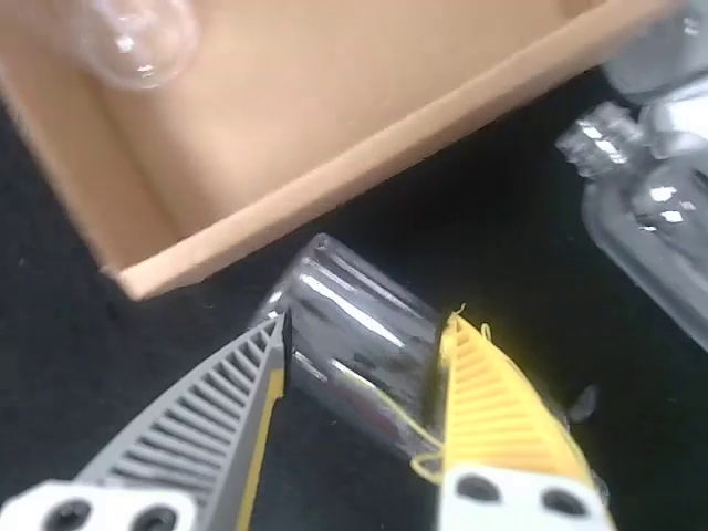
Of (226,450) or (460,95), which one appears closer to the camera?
(226,450)

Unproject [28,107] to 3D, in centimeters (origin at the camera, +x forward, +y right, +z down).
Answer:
(12.9, -8.0, -3.8)

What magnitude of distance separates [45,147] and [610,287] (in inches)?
6.84

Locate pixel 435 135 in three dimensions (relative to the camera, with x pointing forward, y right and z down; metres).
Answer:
(0.126, 0.023, -0.031)

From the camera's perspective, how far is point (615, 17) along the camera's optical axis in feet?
0.393

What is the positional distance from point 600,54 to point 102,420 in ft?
0.649

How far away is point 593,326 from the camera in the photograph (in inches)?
6.69

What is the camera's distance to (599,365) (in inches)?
6.67

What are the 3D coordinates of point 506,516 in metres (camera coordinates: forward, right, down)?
(0.071, 0.023, 0.036)

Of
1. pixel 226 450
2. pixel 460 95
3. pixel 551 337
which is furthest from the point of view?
pixel 551 337

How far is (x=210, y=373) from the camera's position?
0.338 ft

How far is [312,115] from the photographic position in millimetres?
178

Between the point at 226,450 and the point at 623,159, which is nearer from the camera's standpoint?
the point at 226,450

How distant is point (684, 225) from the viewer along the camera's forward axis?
0.475 ft

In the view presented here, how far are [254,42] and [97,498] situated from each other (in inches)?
6.09

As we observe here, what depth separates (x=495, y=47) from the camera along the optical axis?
0.174m

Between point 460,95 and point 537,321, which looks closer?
point 460,95

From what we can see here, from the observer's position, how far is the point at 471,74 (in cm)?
17.5

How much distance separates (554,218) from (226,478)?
0.137m

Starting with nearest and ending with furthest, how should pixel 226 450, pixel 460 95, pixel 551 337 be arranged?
1. pixel 226 450
2. pixel 460 95
3. pixel 551 337

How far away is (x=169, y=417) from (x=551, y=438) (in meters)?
0.068

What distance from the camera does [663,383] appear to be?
168 mm

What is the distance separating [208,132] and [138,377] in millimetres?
89
